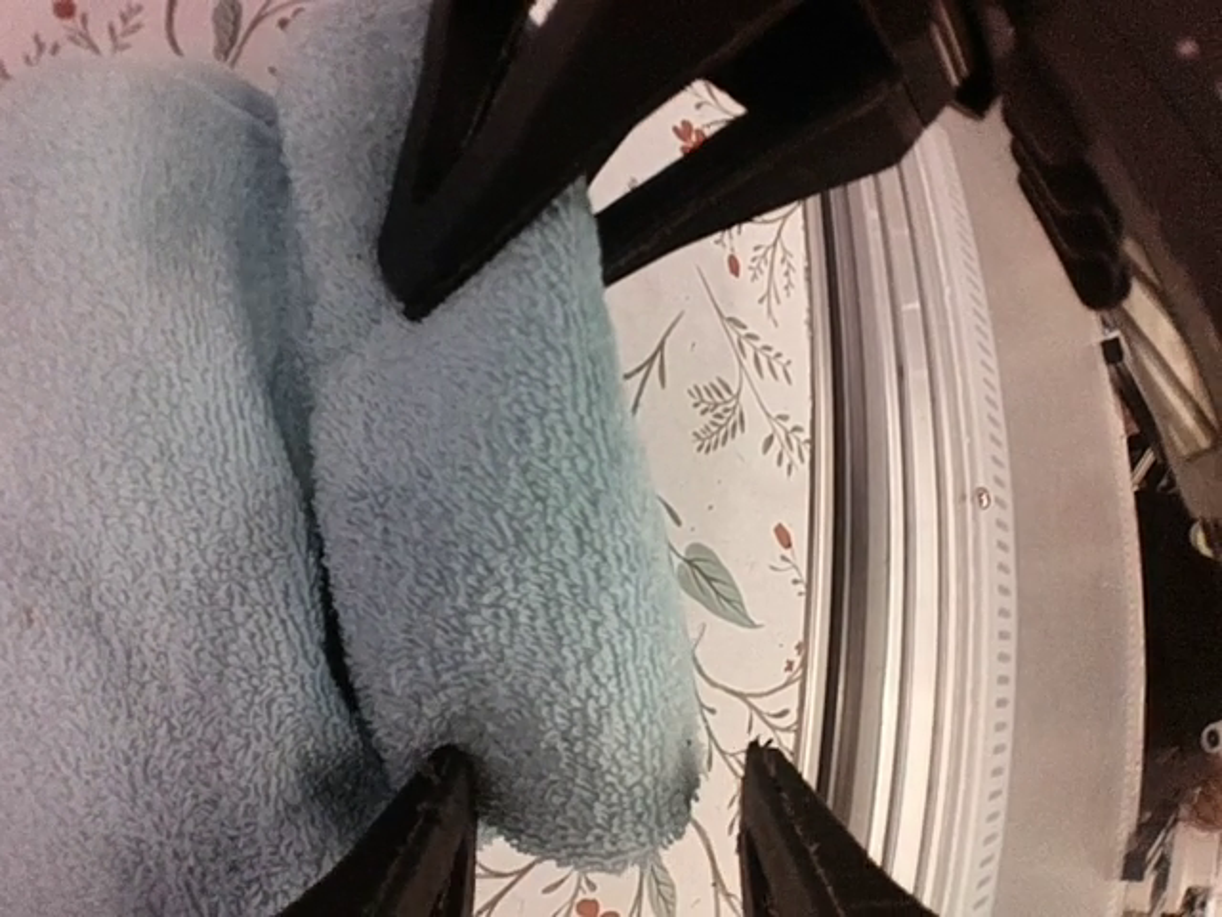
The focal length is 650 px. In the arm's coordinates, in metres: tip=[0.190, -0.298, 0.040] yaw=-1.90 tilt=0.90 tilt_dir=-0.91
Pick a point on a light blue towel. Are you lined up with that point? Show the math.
Light blue towel: at (218, 383)
Spot straight below the gripper: (607, 778)
Offset right in the image: about -0.061 m
Offset up in the image: about 0.062 m
Image right, in the arm's axes = (cos(yaw), sin(yaw)) = (cos(-1.90), sin(-1.90)) = (-0.323, -0.946)
Image up, in the arm's axes = (-sin(yaw), cos(yaw)) = (0.946, -0.323)
Move = offset right * image right + offset up * image up = -0.061 * (-0.323, -0.946) + 0.062 * (0.946, -0.323) = (0.078, 0.038) m
Target = tip + move = (0.190, -0.298) + (0.078, 0.038) = (0.268, -0.260) m
Length of the move = sqrt(0.078^2 + 0.038^2) = 0.087 m
Lined up (within 0.02 m)? 0.087 >= 0.02, so no
